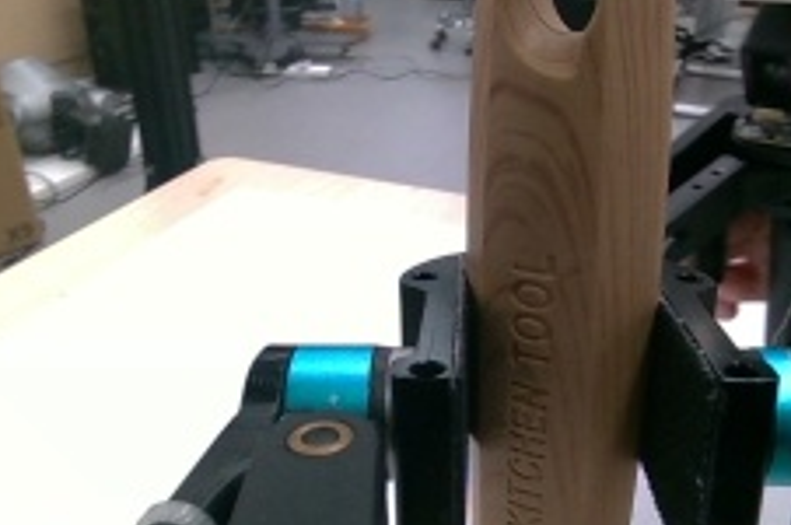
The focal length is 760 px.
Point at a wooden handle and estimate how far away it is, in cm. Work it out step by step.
Pixel: (572, 92)
Edges: (469, 276), (655, 284)
Size in the image = √((655 − 469)² + (284 − 276)²) = 186 px
Actual size ≈ 2.2 cm
Depth = focal length × actual size ÷ size in the image = 760 × 2.2 ÷ 186 = 9.0 cm
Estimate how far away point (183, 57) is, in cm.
133.5
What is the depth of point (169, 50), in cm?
129.4
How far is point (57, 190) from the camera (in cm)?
207.3
